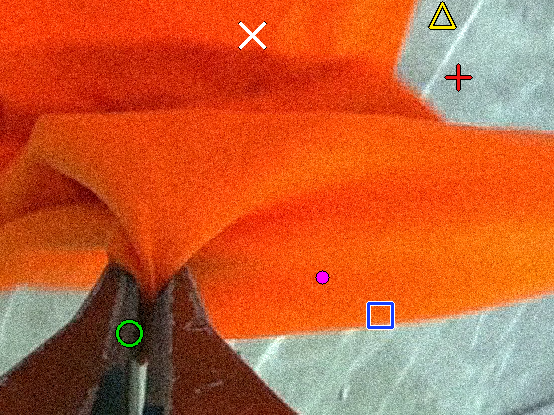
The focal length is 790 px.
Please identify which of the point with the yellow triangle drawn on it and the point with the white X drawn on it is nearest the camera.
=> The point with the white X drawn on it
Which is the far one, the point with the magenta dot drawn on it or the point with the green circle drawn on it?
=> The point with the magenta dot drawn on it
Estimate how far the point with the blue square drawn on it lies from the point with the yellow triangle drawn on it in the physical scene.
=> 0.22m
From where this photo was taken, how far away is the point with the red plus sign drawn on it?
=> 0.40m
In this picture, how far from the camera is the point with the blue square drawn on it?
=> 0.19m
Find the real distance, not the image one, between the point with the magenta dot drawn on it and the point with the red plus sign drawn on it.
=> 0.25m
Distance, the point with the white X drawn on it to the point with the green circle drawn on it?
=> 0.20m
